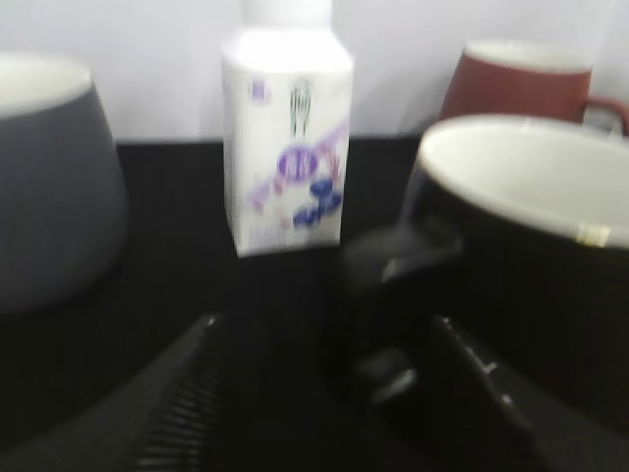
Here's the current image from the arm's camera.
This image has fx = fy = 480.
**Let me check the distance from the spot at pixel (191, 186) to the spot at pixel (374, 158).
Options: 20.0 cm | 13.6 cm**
13.6 cm

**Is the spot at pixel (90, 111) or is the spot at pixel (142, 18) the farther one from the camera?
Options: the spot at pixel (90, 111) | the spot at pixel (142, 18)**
the spot at pixel (142, 18)

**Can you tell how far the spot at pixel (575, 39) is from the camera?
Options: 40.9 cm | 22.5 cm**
40.9 cm

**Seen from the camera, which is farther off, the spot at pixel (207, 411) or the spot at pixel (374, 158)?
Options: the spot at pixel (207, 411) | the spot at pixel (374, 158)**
the spot at pixel (374, 158)

